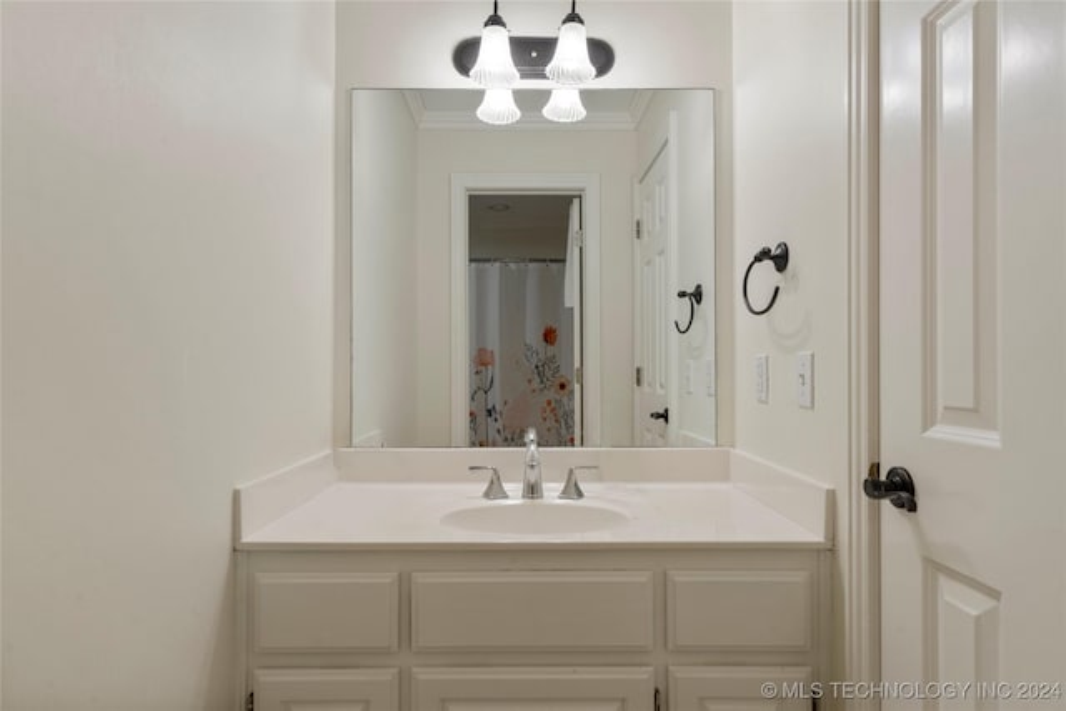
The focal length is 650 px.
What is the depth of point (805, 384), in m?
1.29
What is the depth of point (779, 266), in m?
1.43
